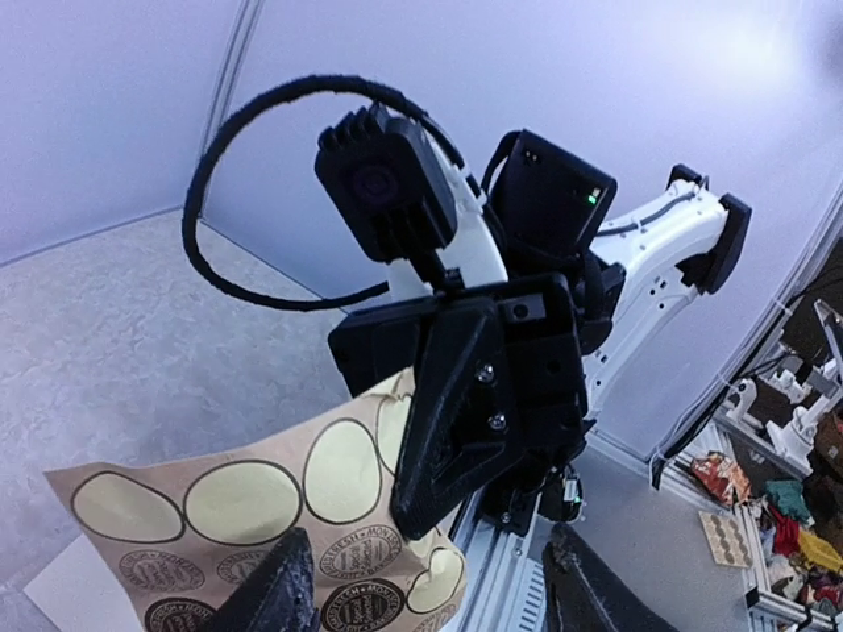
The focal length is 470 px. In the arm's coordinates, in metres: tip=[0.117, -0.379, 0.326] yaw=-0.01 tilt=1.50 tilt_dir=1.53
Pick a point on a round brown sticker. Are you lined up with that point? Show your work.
Round brown sticker: pixel (366, 549)
Spot straight below the gripper: (365, 617)
Error right in the picture: about -0.007 m
Error up in the picture: about 0.010 m
Picture right, in the arm's axes = (cos(yaw), sin(yaw)) = (cos(-0.01), sin(-0.01)) = (1.000, -0.010)
Picture up, in the arm's axes = (-sin(yaw), cos(yaw)) = (0.010, 1.000)
Move = error right * picture right + error up * picture up = -0.007 * (1.000, -0.010) + 0.010 * (0.010, 1.000) = (-0.007, 0.010) m
New position = tip + move = (0.117, -0.379) + (-0.007, 0.010) = (0.110, -0.369) m
Length of the move = sqrt((-0.007)^2 + 0.010^2) = 0.012 m
Lined up (within 0.02 m)? 0.012 < 0.02, so yes
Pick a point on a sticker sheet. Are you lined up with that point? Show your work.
Sticker sheet: pixel (179, 529)
Spot straight below the gripper: (365, 617)
Error right in the picture: about -0.053 m
Error up in the picture: about -0.008 m, after correcting for the viewing angle (in raw pixels, the point is above the landing spot)
Picture right, in the arm's axes = (cos(yaw), sin(yaw)) = (cos(-0.01), sin(-0.01)) = (1.000, -0.010)
Picture up, in the arm's axes = (-sin(yaw), cos(yaw)) = (0.010, 1.000)
Move = error right * picture right + error up * picture up = -0.053 * (1.000, -0.010) + (-0.008) * (0.010, 1.000) = (-0.053, -0.007) m
New position = tip + move = (0.117, -0.379) + (-0.053, -0.007) = (0.064, -0.386) m
Length of the move = sqrt((-0.053)^2 + (-0.007)^2) = 0.053 m
Lined up (within 0.02 m)? 0.053 >= 0.02, so no
